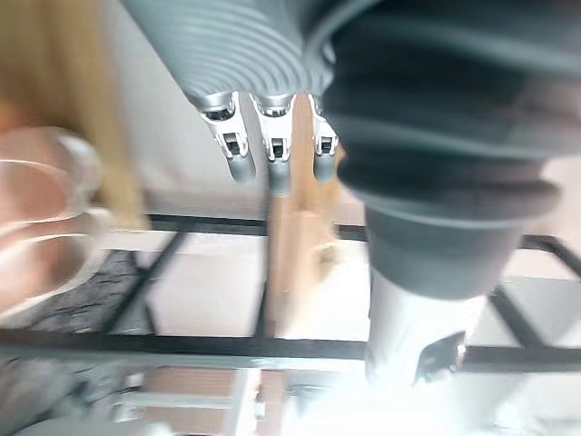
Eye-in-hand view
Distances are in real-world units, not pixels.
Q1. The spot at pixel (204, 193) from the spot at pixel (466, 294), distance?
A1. I get 46.1 centimeters.

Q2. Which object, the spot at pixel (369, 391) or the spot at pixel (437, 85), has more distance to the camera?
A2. The spot at pixel (369, 391) is the farther one.

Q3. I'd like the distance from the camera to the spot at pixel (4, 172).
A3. Around 28.4 centimeters.

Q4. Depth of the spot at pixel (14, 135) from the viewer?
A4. That's 29.0 centimeters.

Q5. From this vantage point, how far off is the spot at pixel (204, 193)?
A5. About 47.1 centimeters from the camera.

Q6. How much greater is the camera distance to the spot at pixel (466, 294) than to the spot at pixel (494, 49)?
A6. Around 2.1 centimeters, I think.

